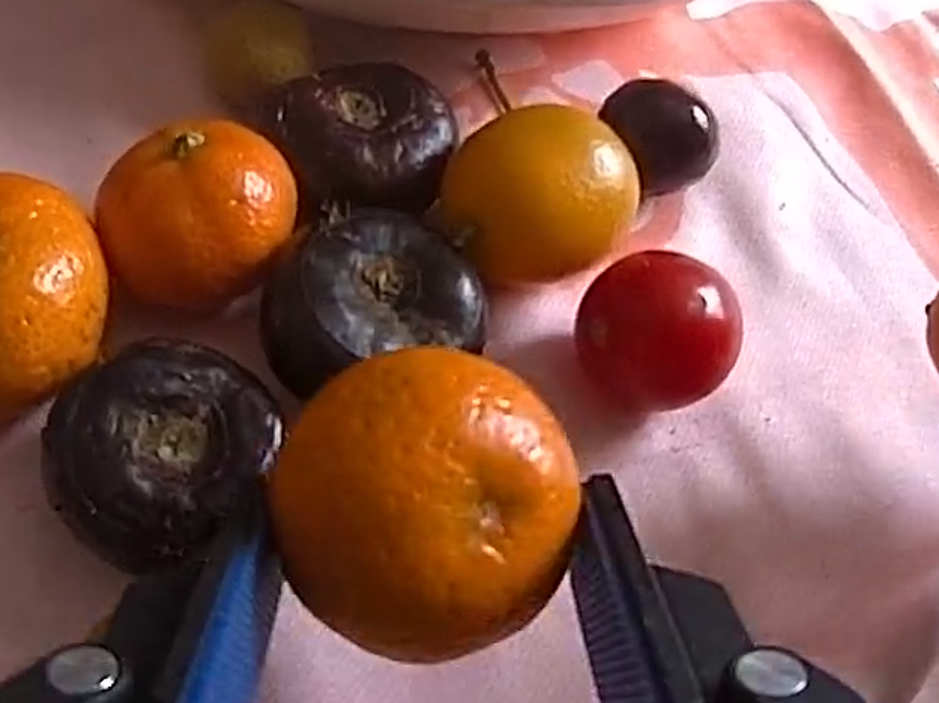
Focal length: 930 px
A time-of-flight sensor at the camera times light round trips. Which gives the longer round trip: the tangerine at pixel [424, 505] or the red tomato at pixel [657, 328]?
the red tomato

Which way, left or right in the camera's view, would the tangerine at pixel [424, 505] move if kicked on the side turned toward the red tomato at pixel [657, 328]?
left

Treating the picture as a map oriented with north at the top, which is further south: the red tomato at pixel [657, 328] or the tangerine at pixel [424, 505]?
the tangerine

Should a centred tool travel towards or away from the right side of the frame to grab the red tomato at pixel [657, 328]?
towards

